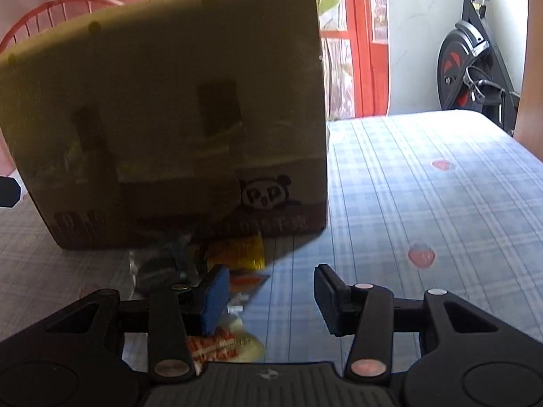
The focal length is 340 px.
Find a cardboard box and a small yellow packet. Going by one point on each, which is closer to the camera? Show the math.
Cardboard box: at (173, 112), depth ≈ 23.2 cm
Small yellow packet: at (245, 252), depth ≈ 27.6 cm
Comparison: 23.2 < 27.6
Closer to the camera: cardboard box
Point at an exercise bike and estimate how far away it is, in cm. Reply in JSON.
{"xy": [473, 76], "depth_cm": 81.3}
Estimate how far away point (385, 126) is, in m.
0.473
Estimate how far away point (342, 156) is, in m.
0.411
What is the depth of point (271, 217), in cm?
28.5
